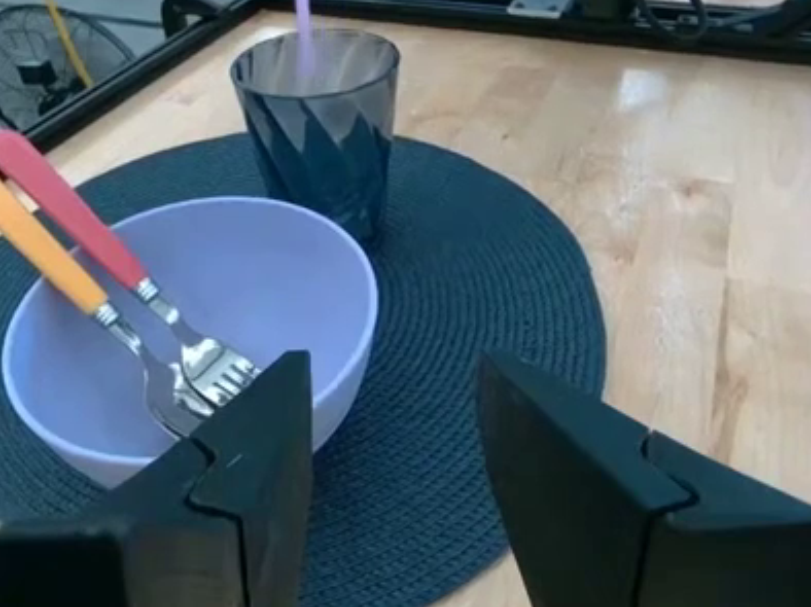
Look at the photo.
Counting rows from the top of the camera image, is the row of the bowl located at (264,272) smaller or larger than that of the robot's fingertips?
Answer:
smaller
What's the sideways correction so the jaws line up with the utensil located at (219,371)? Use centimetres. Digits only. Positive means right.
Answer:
-5.6
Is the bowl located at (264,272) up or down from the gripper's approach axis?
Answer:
down
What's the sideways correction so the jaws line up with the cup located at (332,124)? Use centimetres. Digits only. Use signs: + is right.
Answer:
-0.8
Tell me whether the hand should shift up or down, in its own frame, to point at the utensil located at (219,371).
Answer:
down
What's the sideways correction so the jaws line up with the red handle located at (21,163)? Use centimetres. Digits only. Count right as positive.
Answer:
-14.5
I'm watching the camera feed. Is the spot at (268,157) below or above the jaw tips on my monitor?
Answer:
above
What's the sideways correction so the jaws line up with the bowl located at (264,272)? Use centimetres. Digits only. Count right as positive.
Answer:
-4.0
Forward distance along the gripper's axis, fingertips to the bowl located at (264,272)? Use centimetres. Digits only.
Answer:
19.7
